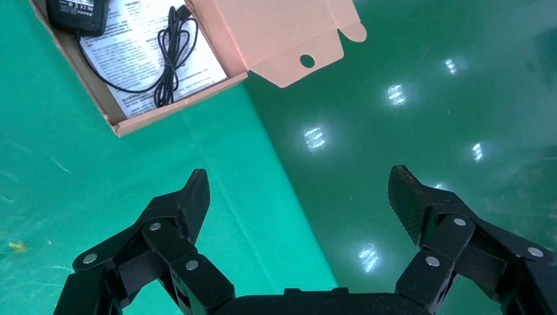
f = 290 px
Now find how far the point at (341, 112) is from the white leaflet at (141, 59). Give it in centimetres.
34.7 cm
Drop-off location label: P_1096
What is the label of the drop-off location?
P_1096
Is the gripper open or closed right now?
Open
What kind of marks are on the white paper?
Lines of printed text
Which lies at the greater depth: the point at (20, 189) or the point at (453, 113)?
the point at (453, 113)
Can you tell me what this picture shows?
A black gripper is above a green surface and a shiny dark green floor, with an open cardboard box holding a black cable, a black device and a printed sheet.
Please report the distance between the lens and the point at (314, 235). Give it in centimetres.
48.9 cm
